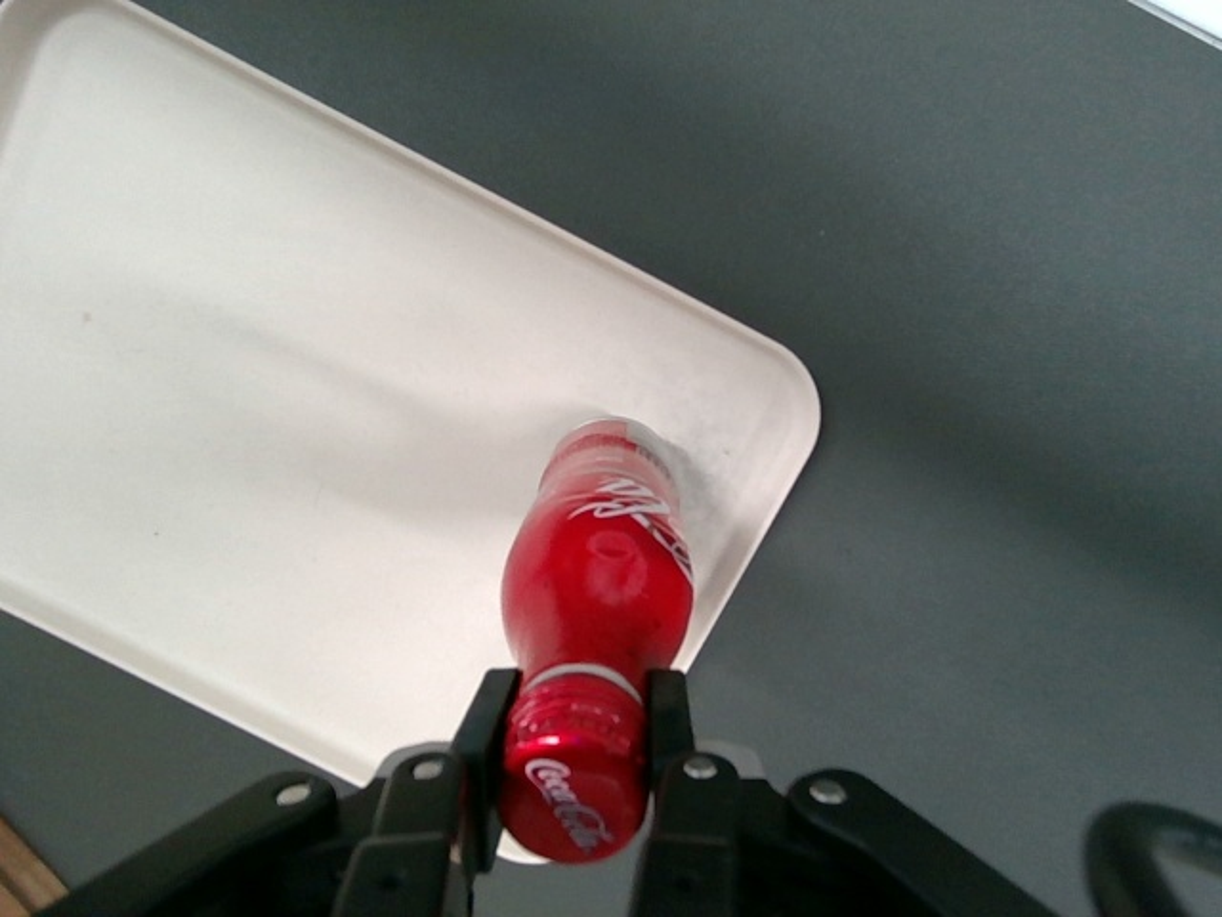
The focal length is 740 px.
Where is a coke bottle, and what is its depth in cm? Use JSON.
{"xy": [602, 572], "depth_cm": 16.4}
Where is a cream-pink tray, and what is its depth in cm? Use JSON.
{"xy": [289, 402], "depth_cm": 32.6}
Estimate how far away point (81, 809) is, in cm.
35.9
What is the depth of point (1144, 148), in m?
0.305
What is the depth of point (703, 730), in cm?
34.7
